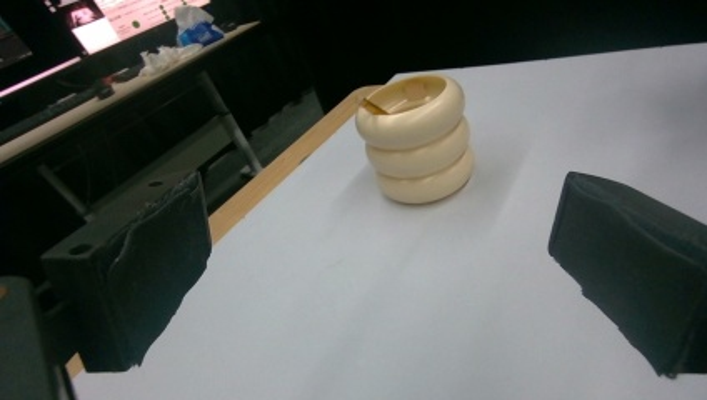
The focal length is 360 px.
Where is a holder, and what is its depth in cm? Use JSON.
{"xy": [416, 139], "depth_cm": 31.1}
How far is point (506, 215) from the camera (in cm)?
31.6
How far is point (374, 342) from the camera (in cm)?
26.3
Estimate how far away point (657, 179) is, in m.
0.293
